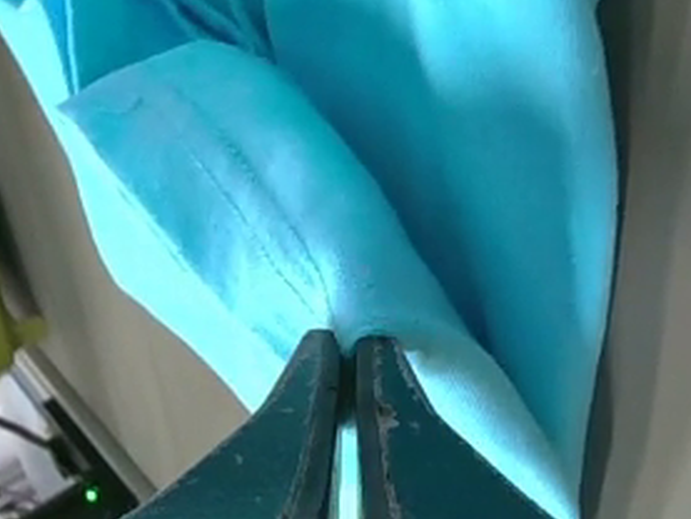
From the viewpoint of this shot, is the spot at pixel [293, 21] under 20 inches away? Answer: Yes.
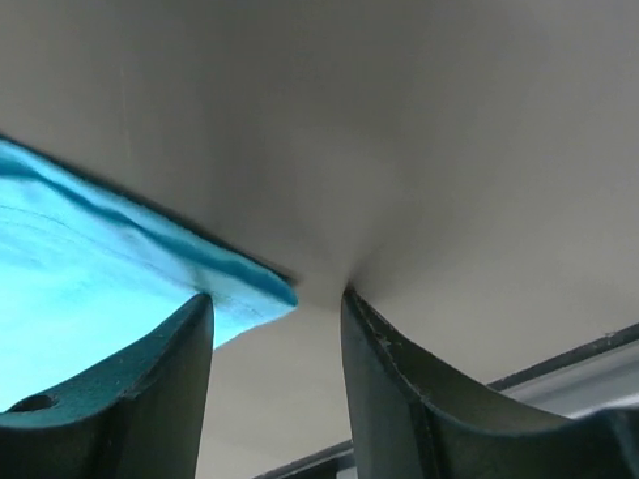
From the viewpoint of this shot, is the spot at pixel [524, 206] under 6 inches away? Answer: Yes.
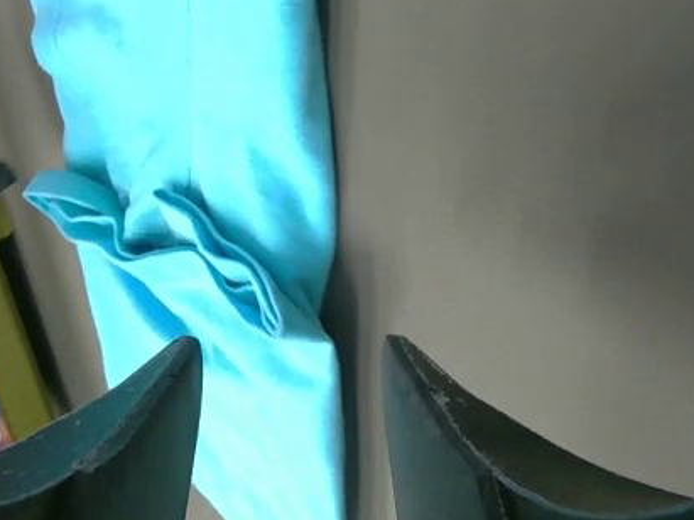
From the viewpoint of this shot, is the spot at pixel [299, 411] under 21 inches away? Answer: Yes.
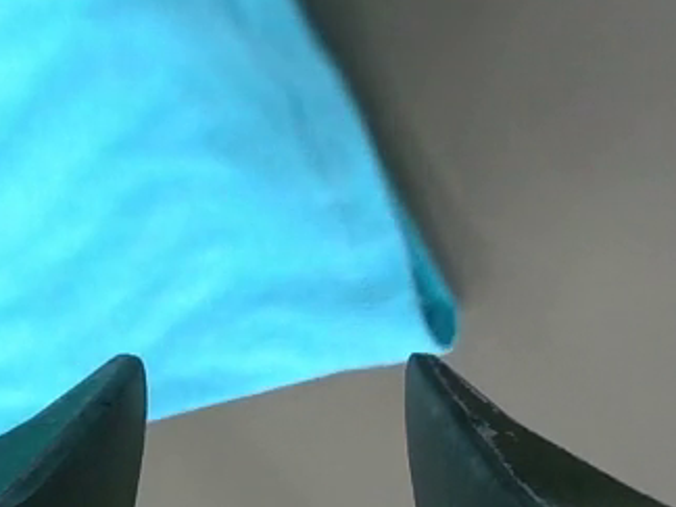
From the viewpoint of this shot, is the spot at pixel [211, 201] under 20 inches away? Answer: Yes.
